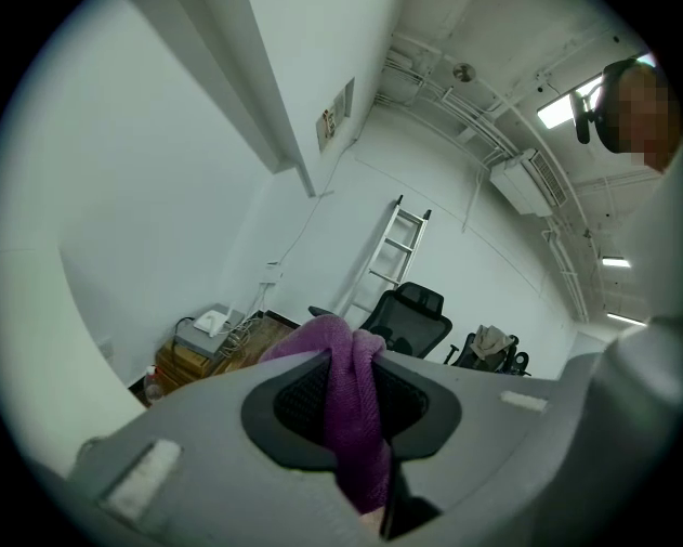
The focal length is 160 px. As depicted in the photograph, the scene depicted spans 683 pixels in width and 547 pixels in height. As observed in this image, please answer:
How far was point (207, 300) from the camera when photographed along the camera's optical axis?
85.3cm

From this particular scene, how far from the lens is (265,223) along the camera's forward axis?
106.1cm

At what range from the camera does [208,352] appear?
570 mm

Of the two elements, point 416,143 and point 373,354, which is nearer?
point 373,354

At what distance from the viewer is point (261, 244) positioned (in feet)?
3.764

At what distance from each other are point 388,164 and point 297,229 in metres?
1.263

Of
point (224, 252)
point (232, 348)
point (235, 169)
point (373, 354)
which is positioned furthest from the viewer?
point (224, 252)

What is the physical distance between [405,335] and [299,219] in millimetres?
1338

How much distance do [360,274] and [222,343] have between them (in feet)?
4.187

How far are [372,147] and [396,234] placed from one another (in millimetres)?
1054

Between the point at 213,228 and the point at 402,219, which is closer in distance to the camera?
the point at 213,228

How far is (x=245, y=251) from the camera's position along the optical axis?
1006 mm

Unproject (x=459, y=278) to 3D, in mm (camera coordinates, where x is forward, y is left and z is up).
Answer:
(1807, -1495, -78)

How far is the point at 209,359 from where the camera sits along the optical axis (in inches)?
22.79

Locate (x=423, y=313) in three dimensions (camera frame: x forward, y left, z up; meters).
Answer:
(0.968, -0.525, -0.260)

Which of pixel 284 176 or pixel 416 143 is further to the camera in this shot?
pixel 416 143

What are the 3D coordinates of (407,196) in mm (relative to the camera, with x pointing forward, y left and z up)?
(1669, -749, 872)

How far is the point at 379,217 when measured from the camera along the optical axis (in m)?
1.682

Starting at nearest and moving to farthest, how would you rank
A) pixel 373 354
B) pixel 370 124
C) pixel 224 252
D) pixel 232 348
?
pixel 373 354, pixel 232 348, pixel 224 252, pixel 370 124

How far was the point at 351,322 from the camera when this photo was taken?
1745 mm

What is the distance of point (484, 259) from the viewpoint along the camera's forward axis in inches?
71.22

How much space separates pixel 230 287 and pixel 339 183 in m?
1.426

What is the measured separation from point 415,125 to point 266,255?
92.09 inches
